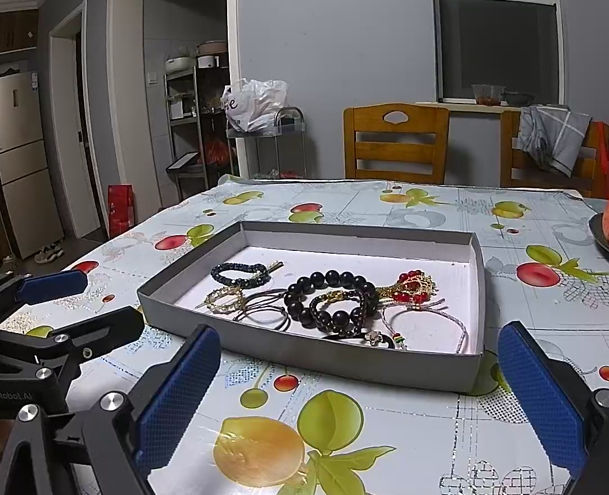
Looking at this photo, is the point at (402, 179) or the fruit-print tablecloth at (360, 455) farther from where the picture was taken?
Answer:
the point at (402, 179)
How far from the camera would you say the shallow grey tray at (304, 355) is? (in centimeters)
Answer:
23.3 cm
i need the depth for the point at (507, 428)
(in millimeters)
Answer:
164 mm
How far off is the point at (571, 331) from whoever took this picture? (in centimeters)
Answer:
22.2 cm
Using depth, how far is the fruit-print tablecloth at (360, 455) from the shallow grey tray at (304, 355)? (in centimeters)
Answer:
8.2 cm
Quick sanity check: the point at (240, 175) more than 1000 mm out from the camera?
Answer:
yes
